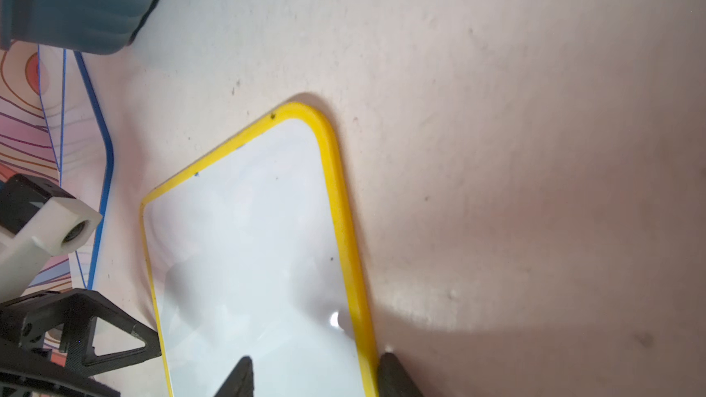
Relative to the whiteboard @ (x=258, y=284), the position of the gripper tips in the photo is lower.
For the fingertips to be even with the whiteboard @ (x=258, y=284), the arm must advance 0.05 metres.
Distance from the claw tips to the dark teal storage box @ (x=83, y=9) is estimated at 0.22 metres.
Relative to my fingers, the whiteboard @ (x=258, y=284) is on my left.
